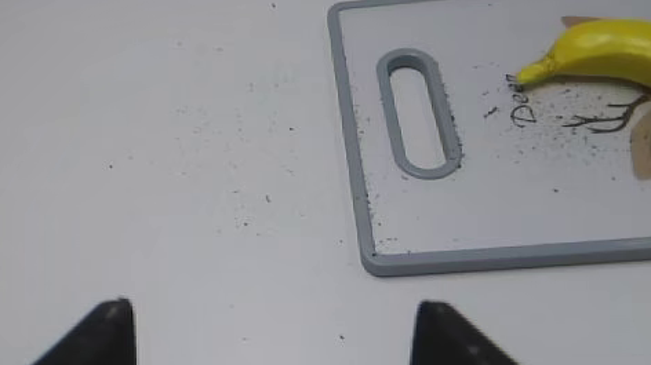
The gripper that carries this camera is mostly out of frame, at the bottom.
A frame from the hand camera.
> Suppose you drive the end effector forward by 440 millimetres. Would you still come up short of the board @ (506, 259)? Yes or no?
No.
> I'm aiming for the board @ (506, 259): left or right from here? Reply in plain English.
With respect to the fingers, the board @ (506, 259) is located on the right.
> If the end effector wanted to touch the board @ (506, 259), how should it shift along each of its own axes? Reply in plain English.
The TCP reaches the board @ (506, 259) after a tool-frame translation of 127 millimetres to the right, 97 millimetres down and 221 millimetres forward.
